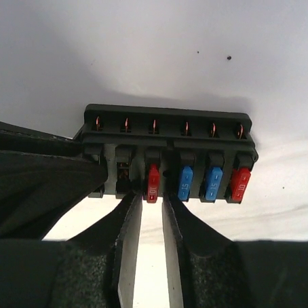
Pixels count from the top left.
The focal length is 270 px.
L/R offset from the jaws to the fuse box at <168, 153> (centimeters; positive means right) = +1.2
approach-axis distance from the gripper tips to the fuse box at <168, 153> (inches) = 0.5
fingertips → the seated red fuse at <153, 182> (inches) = 0.6
